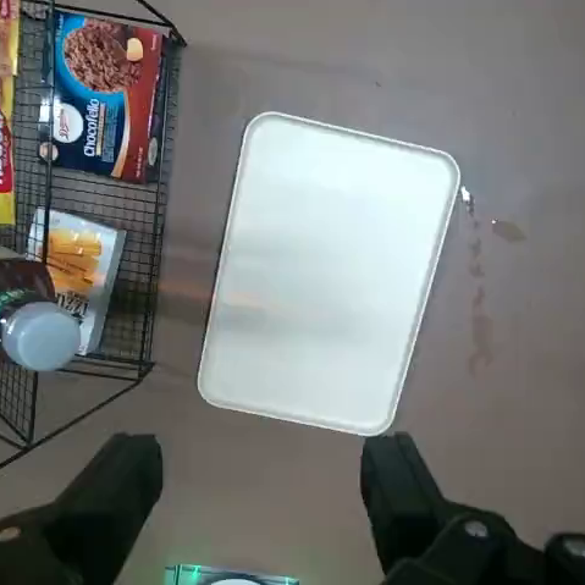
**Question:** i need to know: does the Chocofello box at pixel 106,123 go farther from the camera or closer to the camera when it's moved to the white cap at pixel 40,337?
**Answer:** closer

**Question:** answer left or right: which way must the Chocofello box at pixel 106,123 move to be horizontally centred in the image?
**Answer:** right

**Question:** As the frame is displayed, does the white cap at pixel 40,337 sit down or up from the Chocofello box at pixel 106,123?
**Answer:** down

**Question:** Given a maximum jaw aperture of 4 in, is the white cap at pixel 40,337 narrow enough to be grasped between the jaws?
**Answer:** yes

